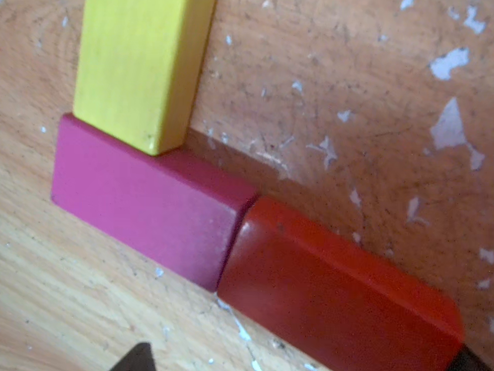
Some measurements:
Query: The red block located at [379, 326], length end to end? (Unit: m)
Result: 0.06 m.
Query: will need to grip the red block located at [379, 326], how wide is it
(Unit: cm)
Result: 3 cm.
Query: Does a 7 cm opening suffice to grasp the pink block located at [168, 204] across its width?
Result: Yes.
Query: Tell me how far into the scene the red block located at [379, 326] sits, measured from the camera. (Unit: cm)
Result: 8 cm.
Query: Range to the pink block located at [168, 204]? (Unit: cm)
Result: 9 cm.
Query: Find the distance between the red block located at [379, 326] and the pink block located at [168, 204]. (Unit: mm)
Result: 64 mm.
